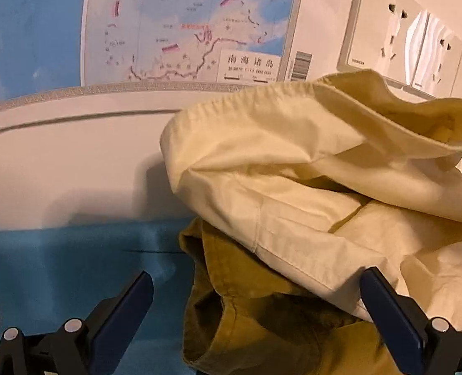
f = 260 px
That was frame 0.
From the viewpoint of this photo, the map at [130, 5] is 2.9 inches away.
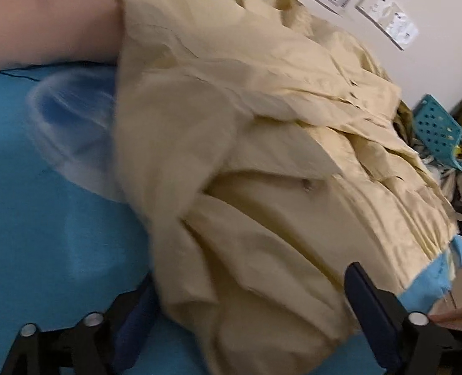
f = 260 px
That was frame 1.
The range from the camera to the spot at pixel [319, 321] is 3.7 inches.
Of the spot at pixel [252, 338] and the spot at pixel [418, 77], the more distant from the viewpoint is the spot at pixel [418, 77].
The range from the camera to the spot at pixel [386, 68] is 23.9 inches.
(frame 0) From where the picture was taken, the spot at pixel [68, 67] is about 3.2 inches away.
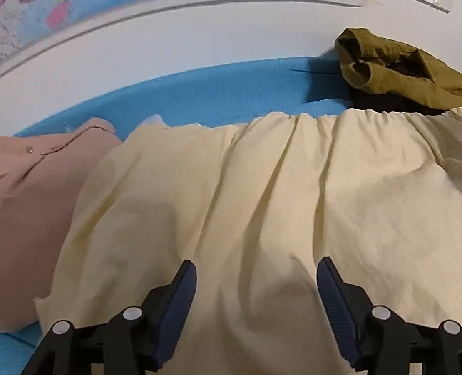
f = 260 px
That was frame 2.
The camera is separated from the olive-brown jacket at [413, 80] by 9.7 inches.
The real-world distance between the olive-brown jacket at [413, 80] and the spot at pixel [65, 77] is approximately 17.8 inches.
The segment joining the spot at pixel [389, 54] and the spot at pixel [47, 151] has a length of 17.9 inches.
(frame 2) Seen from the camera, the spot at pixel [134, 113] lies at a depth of 12.6 inches.
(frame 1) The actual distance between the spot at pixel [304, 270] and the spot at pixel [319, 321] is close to 1.0 inches.
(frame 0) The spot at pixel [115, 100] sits 3.7 inches from the camera.
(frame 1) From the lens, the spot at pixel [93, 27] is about 6.8 inches away.
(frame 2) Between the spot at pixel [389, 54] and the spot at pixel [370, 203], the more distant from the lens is the spot at pixel [389, 54].
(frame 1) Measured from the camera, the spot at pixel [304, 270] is 4.1 inches away.
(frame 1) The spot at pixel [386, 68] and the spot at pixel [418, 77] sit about 7.5 inches from each other.
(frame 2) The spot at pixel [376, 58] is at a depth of 10.3 inches.
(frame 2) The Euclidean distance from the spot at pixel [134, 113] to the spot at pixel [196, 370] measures 12.4 inches.
